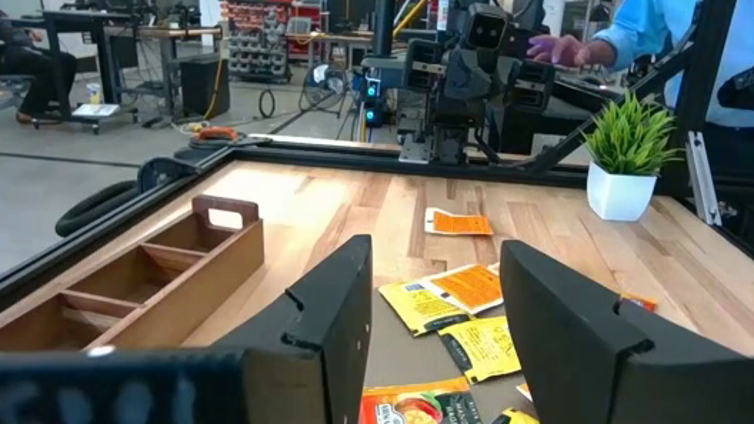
1. Should a stitched panorama frame go on the left or right edge to reveal more space on the thin yellow packet at (477, 343)'s side of the gripper?
right
2. Is it true that the part of the wooden tray at (134, 307) is anywhere but the left half of the image?
no
3. Of the orange packet at (446, 223) and the thin yellow packet at (477, 343), is the orange packet at (446, 223) the one that isn't nearer the camera?
yes
4. Looking from the bottom of the picture upward, is the orange packet at (446, 223) seen later than the thin yellow packet at (477, 343)?
yes
